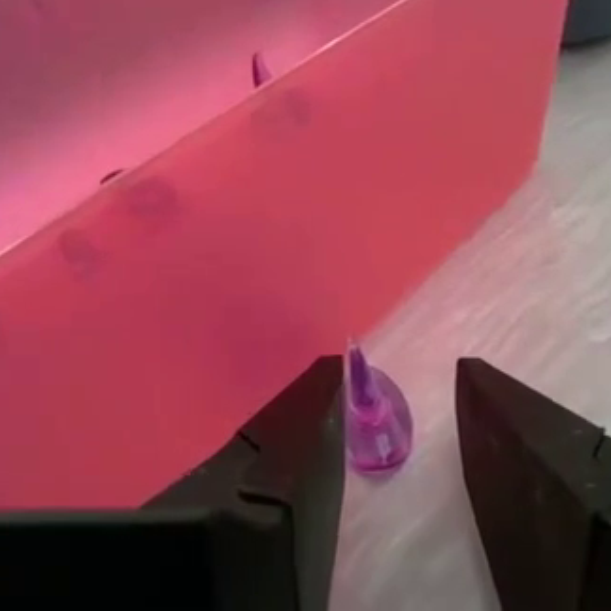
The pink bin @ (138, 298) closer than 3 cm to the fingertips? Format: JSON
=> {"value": false}
